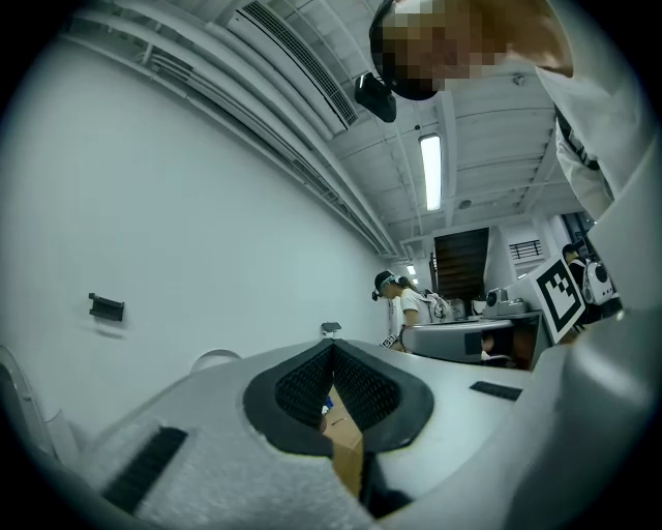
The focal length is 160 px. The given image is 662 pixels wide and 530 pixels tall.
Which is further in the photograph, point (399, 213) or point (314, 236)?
point (399, 213)

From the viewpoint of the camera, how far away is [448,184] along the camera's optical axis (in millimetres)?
1636

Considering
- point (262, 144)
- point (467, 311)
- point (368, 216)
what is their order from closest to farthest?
point (262, 144), point (368, 216), point (467, 311)

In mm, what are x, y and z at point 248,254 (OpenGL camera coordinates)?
(-585, 65, -1052)

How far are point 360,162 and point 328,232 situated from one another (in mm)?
961

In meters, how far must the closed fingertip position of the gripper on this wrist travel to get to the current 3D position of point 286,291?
1.251

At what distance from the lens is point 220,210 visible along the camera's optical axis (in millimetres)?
903

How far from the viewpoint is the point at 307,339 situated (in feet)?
4.580

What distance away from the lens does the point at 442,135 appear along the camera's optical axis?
116.5cm

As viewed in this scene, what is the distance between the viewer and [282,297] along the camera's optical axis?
1249 millimetres

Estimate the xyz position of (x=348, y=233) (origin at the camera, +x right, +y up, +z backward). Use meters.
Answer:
(0.289, 0.485, -2.511)

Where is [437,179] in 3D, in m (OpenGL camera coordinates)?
(1.163, 0.913, -1.398)

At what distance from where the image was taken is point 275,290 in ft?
3.948

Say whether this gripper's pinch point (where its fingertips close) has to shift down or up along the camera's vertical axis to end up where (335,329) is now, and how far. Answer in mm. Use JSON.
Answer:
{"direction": "down", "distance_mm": 692}

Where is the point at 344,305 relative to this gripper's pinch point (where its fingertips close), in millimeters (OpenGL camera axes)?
(191, -526, -1965)

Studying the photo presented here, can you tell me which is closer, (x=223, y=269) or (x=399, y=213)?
(x=223, y=269)

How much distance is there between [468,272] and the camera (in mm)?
3120

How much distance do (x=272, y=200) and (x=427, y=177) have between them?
1.599m

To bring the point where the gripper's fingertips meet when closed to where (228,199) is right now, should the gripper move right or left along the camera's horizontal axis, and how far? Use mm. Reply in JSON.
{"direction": "left", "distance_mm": 729}

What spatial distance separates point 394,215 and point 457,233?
1.647 meters

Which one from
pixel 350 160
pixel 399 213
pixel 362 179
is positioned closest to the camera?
pixel 350 160

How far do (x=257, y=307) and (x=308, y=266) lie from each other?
68.8 centimetres

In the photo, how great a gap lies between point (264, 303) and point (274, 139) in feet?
4.654

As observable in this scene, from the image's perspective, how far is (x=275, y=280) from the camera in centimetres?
121.8

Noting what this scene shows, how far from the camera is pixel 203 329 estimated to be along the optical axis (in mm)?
712

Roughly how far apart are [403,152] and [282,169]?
4.039ft

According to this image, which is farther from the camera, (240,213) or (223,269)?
(240,213)
